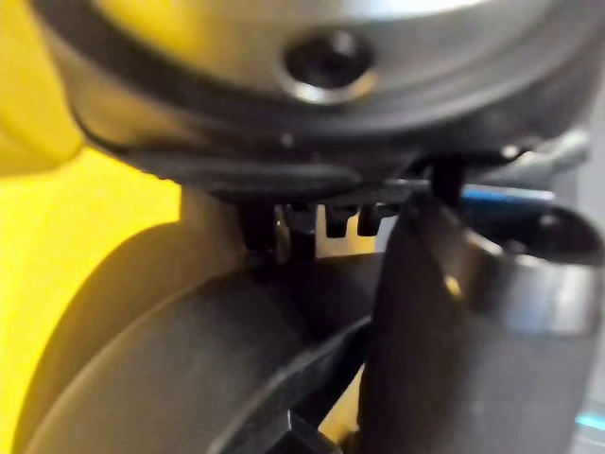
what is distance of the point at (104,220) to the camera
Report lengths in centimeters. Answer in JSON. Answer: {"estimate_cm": 8.3}
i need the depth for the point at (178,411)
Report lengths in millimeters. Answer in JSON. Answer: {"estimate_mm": 64}
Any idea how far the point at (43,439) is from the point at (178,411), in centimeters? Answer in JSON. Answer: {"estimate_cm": 3.9}
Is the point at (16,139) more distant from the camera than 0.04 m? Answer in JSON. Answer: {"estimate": true}
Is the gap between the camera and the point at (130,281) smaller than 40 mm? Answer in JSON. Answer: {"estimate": false}
